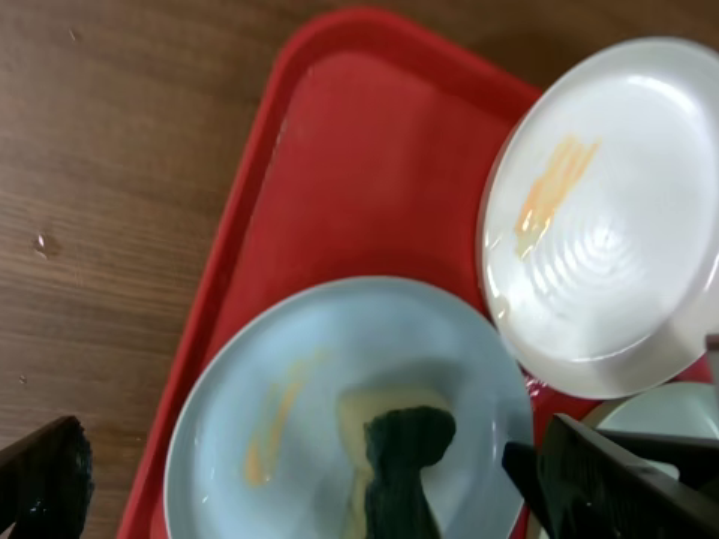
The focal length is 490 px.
1. Roughly how far is pixel (179, 315) from pixel (17, 180) in the actual scene, in centimetres?
8.7
2. Roughly how far is pixel (122, 265) from pixel (102, 268) in the actual scene, in centimetres?
0.8
3. Roughly how far is pixel (578, 163) from pixel (592, 464) in the actual scene, in centimetres?
23.0
4. Check whether the distance from the camera to pixel (17, 180) exceeds 9.2 centimeters. True or false?
true
5. Pixel (122, 265) and pixel (578, 163): which of them is farther from the lens?
pixel (578, 163)
